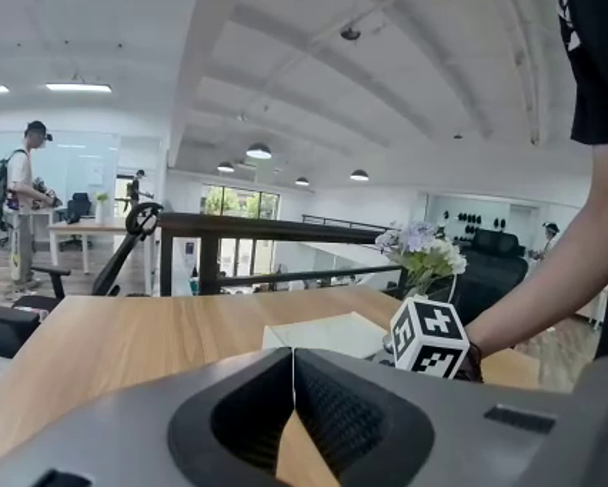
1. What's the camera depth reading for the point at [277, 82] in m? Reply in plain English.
The estimated depth of the point at [277, 82] from the camera is 3.69 metres.
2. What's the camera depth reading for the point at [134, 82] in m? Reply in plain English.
The estimated depth of the point at [134, 82] from the camera is 2.92 metres.
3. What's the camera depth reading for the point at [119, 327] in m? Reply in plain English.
The estimated depth of the point at [119, 327] from the camera is 0.39 metres.
